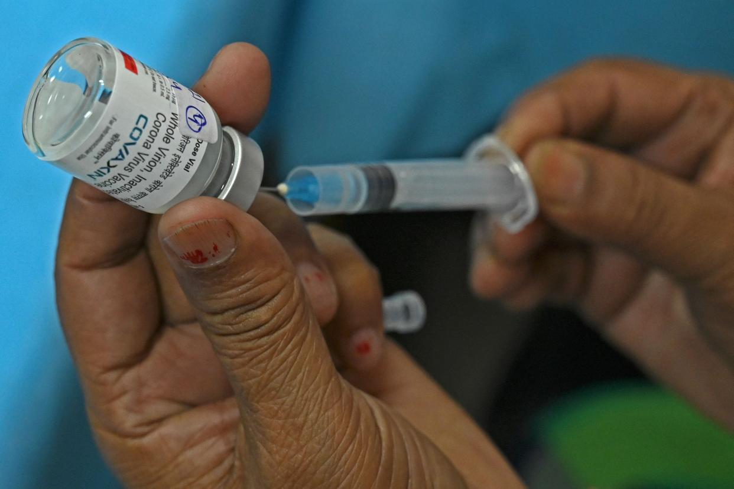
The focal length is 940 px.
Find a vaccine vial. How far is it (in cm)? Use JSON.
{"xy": [135, 132], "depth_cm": 16.4}
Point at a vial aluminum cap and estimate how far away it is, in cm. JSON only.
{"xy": [243, 170], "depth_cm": 18.9}
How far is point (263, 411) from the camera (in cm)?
18.2
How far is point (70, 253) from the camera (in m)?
0.204
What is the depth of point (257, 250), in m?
0.173
